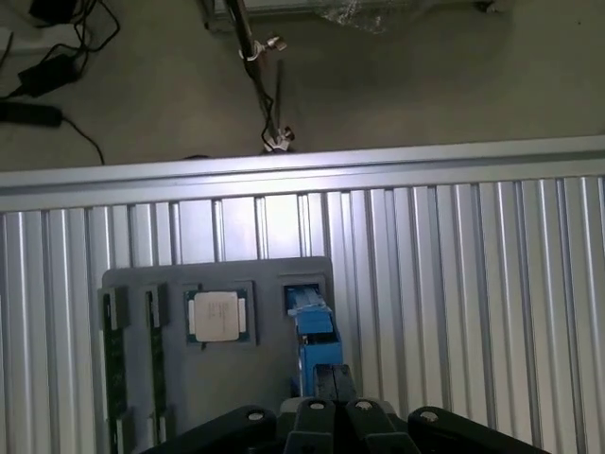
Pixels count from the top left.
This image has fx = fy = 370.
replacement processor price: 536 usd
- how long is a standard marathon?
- about 42.2 km
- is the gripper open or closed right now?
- the blue fingertips look closed or nearly closed.
- Depth estimate for the floor at [425, 85], please. Answer in a sentence.
- Its depth is about 46.9 inches.
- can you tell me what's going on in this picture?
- a gripper with blue fingertips is reaching over a grey tray holding a square chip and two green circuit strips, on a ribbed metal surface.
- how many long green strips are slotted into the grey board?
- two green strips
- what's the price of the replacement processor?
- the replacement processor is 536 usd.
- Quick one: depth of the spot at [312, 326]? Answer in a sentence.
- That's 7.0 inches.
